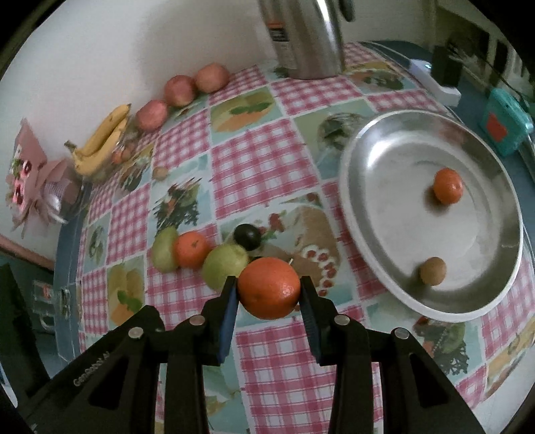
| the brown round fruit near (433, 268) distance from lens | 129 millimetres |
| depth to the orange near (268, 283) | 104 millimetres |
| the orange near (268, 283) grip opening | 34 millimetres |
